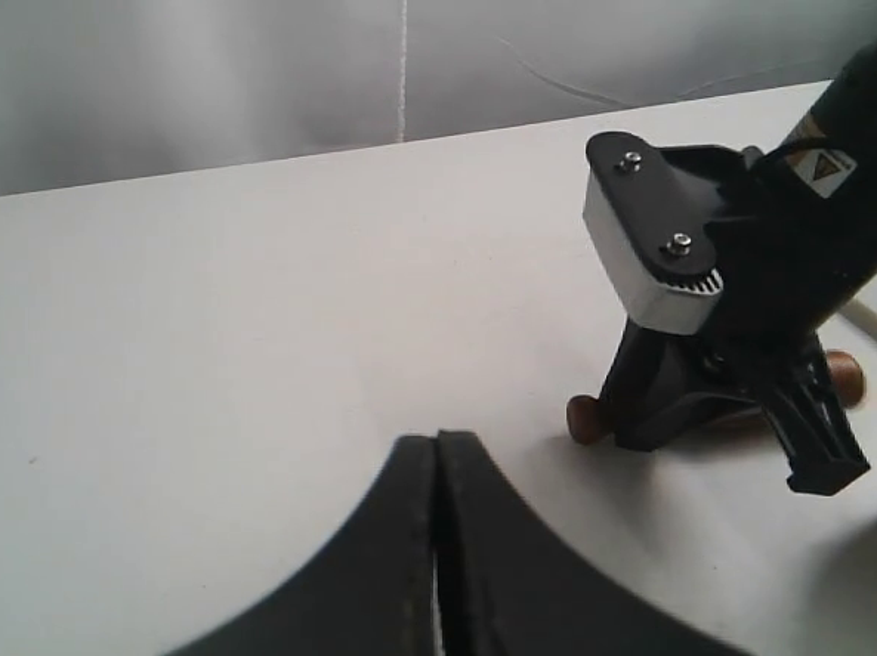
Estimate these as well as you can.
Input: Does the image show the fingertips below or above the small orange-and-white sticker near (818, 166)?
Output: Below
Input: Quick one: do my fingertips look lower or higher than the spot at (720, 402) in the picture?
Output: Lower
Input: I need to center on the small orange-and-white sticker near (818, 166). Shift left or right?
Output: Right
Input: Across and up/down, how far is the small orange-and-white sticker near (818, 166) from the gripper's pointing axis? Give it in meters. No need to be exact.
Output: Right by 0.13m, up by 0.04m
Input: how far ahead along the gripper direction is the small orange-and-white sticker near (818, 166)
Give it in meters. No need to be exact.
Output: 0.14m
